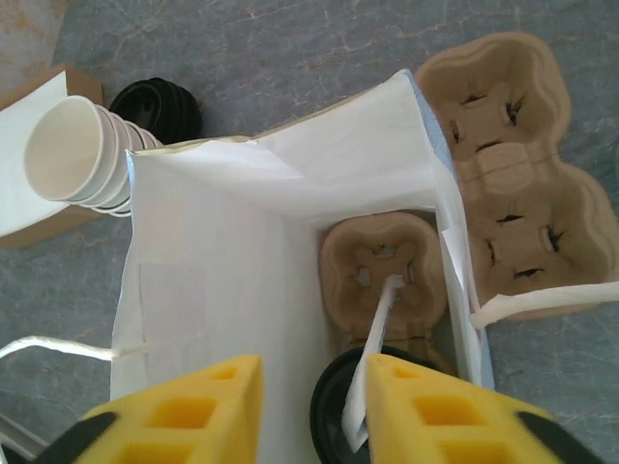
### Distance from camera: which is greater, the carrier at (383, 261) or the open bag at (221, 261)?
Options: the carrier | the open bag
the carrier

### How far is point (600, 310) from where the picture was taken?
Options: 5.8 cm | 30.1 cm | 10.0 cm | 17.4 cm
30.1 cm

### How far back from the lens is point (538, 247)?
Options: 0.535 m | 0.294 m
0.294 m

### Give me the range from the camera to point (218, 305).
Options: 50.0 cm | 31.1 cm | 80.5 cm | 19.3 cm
19.3 cm

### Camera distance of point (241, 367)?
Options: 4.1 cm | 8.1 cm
8.1 cm

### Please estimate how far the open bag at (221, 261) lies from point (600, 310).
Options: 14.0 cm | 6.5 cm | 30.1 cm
30.1 cm

